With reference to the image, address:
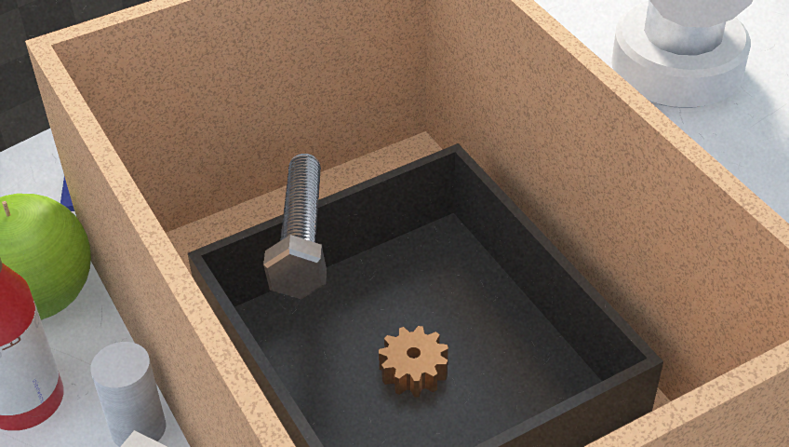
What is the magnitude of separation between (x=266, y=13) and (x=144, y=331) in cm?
20.2

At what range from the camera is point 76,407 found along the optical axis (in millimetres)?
691

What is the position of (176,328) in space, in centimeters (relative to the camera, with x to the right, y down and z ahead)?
(-10.1, 4.8, 55.4)

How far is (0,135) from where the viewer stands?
45.52 inches

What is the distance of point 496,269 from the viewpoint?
0.753 metres

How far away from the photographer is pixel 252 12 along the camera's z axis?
0.709m

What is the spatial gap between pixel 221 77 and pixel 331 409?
0.211 metres

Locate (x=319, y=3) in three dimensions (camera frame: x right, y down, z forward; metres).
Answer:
(-0.046, -0.134, 0.730)

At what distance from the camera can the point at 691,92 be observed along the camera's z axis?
2.804ft

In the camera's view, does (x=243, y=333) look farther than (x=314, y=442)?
Yes

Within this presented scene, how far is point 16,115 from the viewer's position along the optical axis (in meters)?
1.155

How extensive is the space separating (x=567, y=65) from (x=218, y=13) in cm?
20.5

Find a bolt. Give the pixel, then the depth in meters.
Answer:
[297, 245], 0.645 meters

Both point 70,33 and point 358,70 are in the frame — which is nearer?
point 70,33

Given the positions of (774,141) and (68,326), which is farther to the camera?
(774,141)

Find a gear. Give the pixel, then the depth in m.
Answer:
[413, 361], 0.683 m

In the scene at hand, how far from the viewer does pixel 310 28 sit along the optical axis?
29.09 inches

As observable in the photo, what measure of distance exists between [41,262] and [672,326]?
35.9 cm

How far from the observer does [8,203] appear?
0.708m
